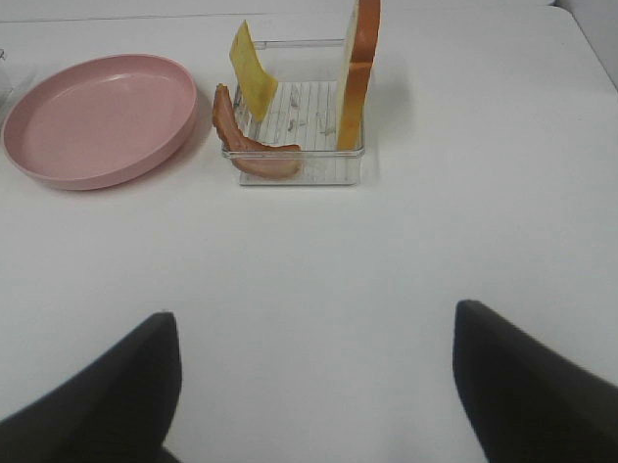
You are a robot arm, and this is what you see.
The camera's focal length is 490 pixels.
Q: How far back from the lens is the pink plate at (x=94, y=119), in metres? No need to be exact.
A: 0.54
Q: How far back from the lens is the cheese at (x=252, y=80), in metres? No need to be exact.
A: 0.52
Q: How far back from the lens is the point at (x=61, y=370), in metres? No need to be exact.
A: 0.37
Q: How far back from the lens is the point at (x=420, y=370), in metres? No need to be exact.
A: 0.36
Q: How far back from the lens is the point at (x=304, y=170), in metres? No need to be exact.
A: 0.46
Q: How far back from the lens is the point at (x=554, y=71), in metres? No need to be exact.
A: 0.56
